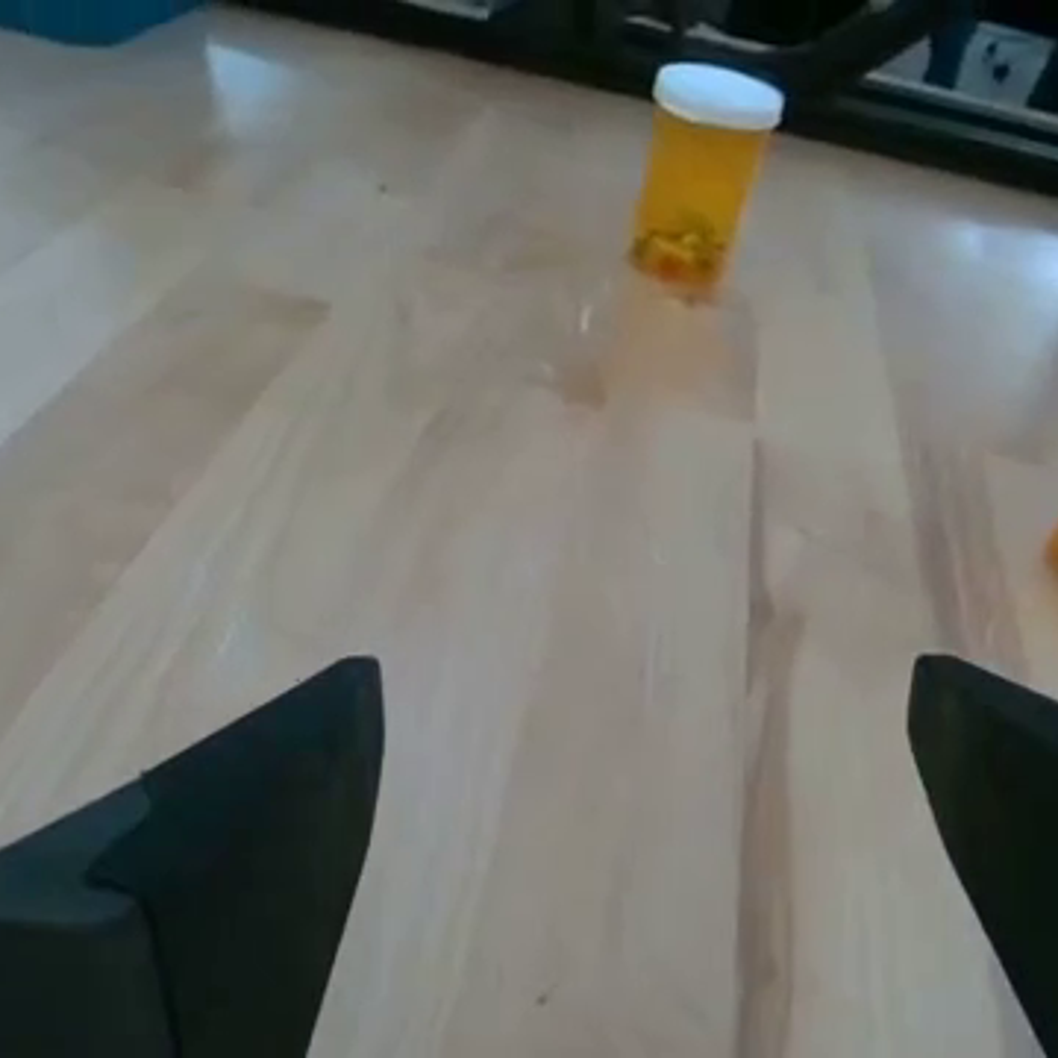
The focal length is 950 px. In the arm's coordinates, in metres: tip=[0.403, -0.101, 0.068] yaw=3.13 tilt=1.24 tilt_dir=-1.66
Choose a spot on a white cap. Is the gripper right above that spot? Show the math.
White cap: at (706, 92)
Spot straight below the gripper: (539, 996)
Offset right in the image ≈ 0.038 m
Offset up in the image ≈ 0.270 m
Image right, in the arm's axes = (cos(yaw), sin(yaw)) = (cos(3.13), sin(3.13)) = (-1.000, 0.012)
Image up, in the arm's axes = (-sin(yaw), cos(yaw)) = (-0.012, -1.000)
Move = offset right × image right + offset up × image up = 0.038 × (-1.000, 0.012) + 0.270 × (-0.012, -1.000) = (-0.041, -0.270) m
New position = tip + move = (0.403, -0.101) + (-0.041, -0.270) = (0.362, -0.371) m
Length of the move = √((-0.041)² + (-0.270)²) = 0.273 m
Lined up (within 0.02 m)? 0.273 ≥ 0.02, so no
